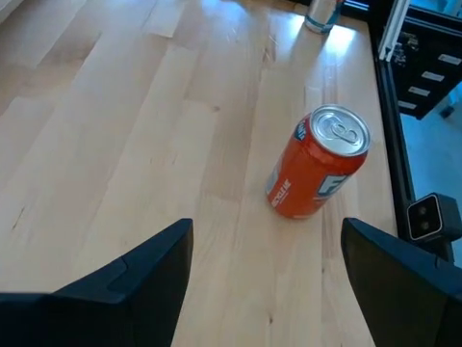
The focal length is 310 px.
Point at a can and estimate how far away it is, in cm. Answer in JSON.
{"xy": [323, 155], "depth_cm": 25.1}
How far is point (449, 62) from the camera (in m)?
0.62
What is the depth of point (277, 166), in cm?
31.4
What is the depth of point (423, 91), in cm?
69.1
